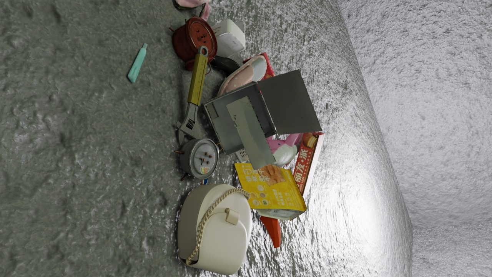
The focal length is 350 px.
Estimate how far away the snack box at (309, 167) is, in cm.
131.3
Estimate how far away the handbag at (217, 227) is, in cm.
87.6
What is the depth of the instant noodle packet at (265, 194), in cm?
108.9
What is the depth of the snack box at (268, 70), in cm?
125.1
